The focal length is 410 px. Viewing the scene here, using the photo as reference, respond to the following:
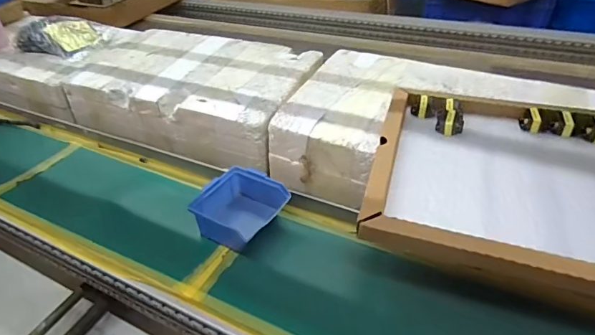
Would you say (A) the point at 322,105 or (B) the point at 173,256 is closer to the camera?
(B) the point at 173,256

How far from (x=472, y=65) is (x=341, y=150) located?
1.887 feet

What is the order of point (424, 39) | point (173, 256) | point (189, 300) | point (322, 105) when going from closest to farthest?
point (189, 300) → point (173, 256) → point (322, 105) → point (424, 39)

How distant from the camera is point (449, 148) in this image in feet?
1.798

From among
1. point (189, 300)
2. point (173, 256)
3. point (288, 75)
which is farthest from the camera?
point (288, 75)

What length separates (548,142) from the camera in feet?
1.807

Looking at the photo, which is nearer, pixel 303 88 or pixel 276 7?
pixel 303 88

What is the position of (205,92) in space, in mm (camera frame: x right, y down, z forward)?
(-165, -133, 712)

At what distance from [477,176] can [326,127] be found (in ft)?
0.687

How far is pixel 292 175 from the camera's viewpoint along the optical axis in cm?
66.1

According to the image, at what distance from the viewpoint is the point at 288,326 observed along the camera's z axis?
17.60 inches

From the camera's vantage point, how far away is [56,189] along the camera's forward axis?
617 mm

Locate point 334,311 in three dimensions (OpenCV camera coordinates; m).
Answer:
(0.038, 0.158, 0.465)

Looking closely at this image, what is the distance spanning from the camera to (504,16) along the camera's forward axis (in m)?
1.430

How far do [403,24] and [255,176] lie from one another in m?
0.818

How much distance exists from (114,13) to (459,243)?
3.977ft

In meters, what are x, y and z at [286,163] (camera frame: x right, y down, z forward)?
(-0.021, -0.008, 0.656)

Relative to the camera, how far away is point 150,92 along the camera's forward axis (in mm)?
725

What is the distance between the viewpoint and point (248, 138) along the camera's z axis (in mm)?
655

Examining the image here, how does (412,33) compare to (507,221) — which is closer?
(507,221)

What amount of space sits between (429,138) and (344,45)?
0.723m

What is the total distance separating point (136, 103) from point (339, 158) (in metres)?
0.394

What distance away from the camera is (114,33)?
38.57 inches
